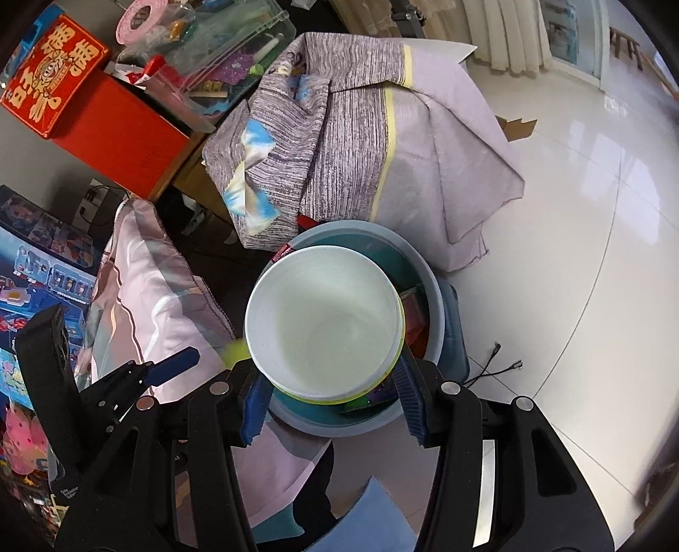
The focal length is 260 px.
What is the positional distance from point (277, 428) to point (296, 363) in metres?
0.205

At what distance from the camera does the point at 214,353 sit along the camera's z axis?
262mm

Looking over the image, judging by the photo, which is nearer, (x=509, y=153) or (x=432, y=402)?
(x=432, y=402)

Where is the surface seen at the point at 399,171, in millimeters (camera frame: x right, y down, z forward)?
(84, -134, 318)

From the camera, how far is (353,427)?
0.211 m

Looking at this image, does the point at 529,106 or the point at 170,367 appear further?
the point at 529,106

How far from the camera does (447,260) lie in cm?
54.6

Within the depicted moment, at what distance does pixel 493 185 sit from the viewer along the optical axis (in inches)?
16.90

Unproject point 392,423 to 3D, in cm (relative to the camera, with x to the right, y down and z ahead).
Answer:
(14.4, 38.2, 57.3)

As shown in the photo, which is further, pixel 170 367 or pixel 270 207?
pixel 270 207

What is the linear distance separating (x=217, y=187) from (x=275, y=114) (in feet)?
0.527

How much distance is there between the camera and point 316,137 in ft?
0.924

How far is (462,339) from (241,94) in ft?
2.436

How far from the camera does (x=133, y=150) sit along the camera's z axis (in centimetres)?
44.0

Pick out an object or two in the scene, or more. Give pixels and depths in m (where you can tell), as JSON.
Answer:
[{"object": "white tub", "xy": [323, 327]}, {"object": "bin", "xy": [433, 297], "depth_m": 0.217}, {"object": "red box", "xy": [106, 119]}]

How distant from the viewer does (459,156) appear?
0.352 m

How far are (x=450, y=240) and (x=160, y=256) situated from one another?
1.757 feet

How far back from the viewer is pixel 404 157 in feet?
1.004
